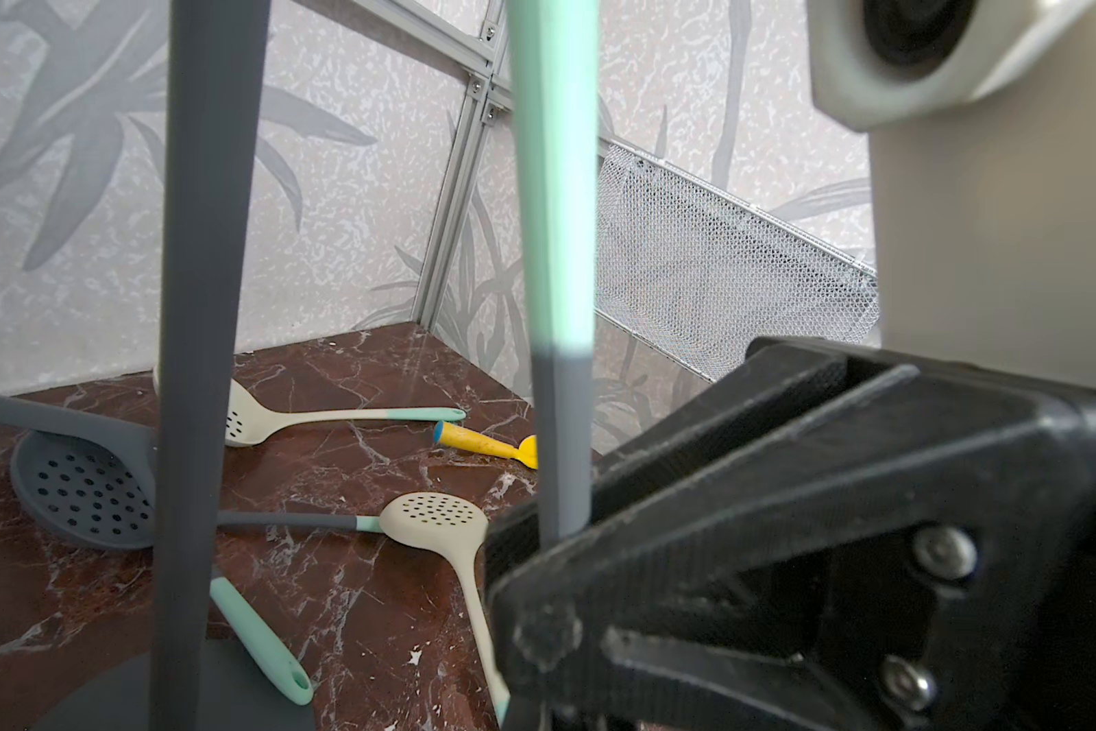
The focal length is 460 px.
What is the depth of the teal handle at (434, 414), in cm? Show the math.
Actual size: about 10.1 cm
Edge pixels: (386, 413), (465, 415)
Size in pixels = sqrt((465 - 386)^2 + (415 - 413)^2) = 79 px
Depth = focal length * actual size / size in pixels = 460 * 10.1 / 79 = 58.8 cm
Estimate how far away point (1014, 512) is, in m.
0.061
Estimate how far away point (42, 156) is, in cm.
36.2
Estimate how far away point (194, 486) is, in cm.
16.8
